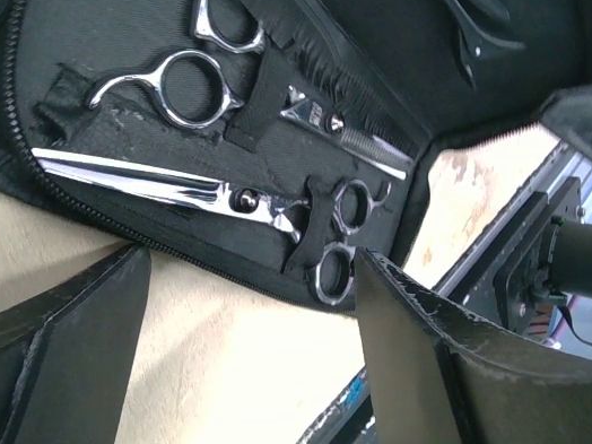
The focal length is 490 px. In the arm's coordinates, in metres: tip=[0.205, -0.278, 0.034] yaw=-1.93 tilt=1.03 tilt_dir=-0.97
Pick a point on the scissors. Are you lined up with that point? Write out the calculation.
Scissors: pixel (305, 113)
Where the gripper would land if lowered straight down: (206, 246)
Error right in the picture ≈ 0.044 m
Error up in the picture ≈ 0.047 m
Picture right, in the arm's axes = (cos(yaw), sin(yaw)) = (cos(-1.93), sin(-1.93)) = (-0.352, -0.936)
Picture up, in the arm's axes = (-sin(yaw), cos(yaw)) = (0.936, -0.352)
Move = error right × picture right + error up × picture up = 0.044 × (-0.352, -0.936) + 0.047 × (0.936, -0.352) = (0.029, -0.058) m
Goal = tip + move = (0.205, -0.278) + (0.029, -0.058) = (0.234, -0.336) m
Distance to move = √(0.029² + (-0.058)²) = 0.065 m
Lined up (within 0.02 m)? 0.065 ≥ 0.02, so no
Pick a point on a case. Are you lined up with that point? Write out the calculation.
Case: pixel (76, 14)
Where the gripper would land if lowered straight down: (206, 246)
Error right in the picture ≈ -0.045 m
Error up in the picture ≈ 0.068 m
Picture right, in the arm's axes = (cos(yaw), sin(yaw)) = (cos(-1.93), sin(-1.93)) = (-0.352, -0.936)
Picture up, in the arm's axes = (-sin(yaw), cos(yaw)) = (0.936, -0.352)
Move = error right × picture right + error up × picture up = -0.045 × (-0.352, -0.936) + 0.068 × (0.936, -0.352) = (0.079, 0.018) m
Goal = tip + move = (0.205, -0.278) + (0.079, 0.018) = (0.284, -0.260) m
Distance to move = √(0.079² + 0.018²) = 0.081 m
Lined up (within 0.02 m)? 0.081 ≥ 0.02, so no
